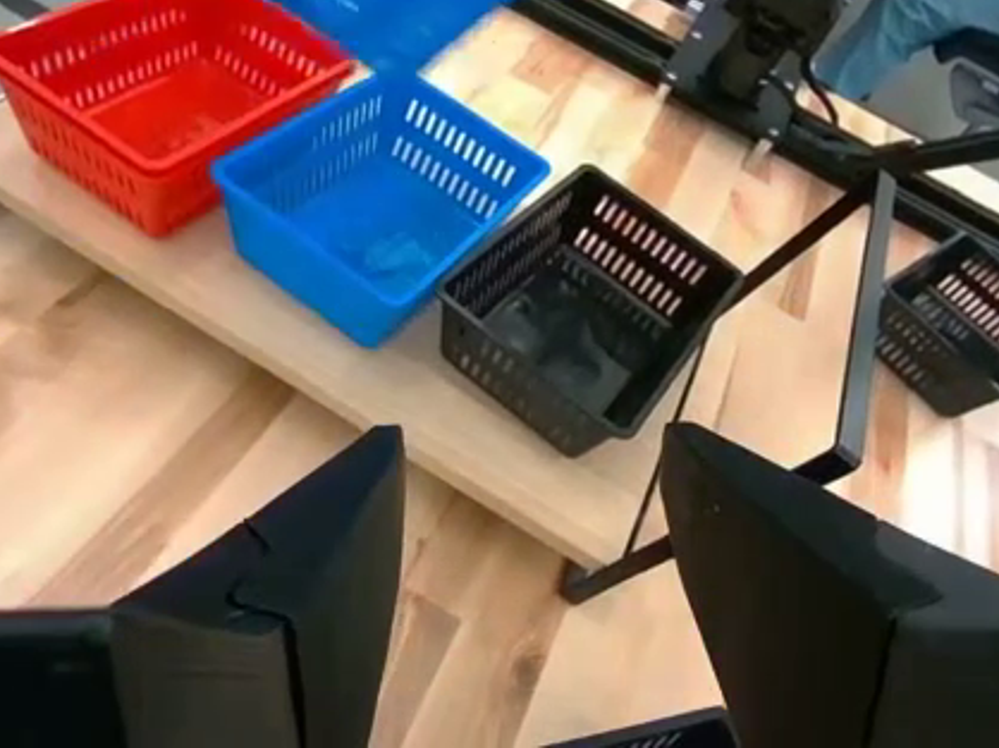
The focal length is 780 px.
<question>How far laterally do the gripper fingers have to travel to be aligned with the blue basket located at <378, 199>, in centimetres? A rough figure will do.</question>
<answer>6 to the left</answer>
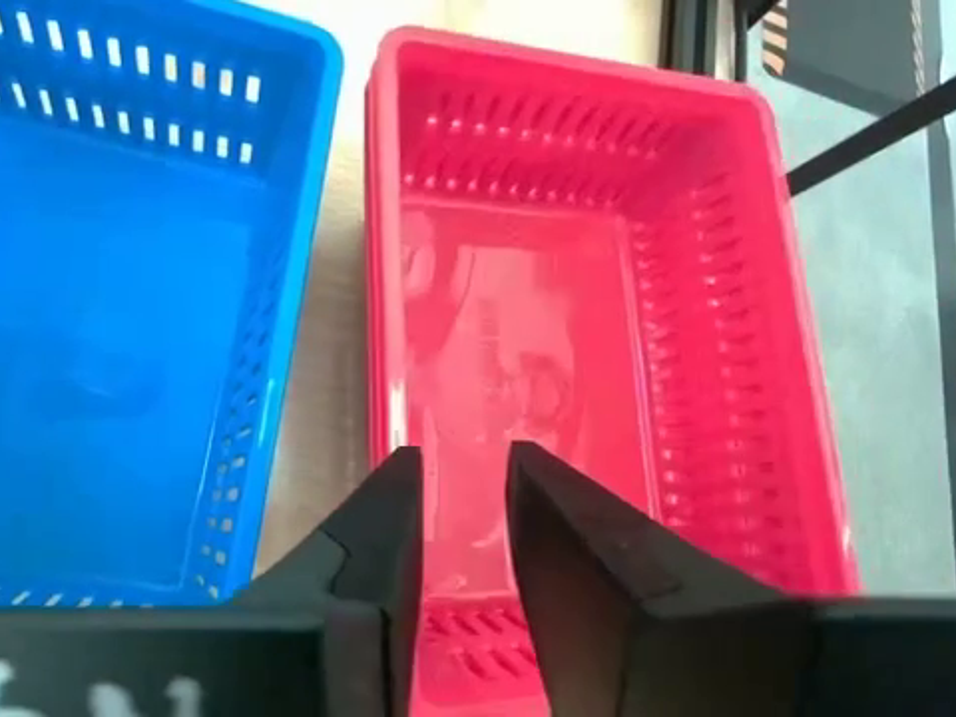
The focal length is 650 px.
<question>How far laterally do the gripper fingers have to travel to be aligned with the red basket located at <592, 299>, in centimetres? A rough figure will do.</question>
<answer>6 to the right</answer>
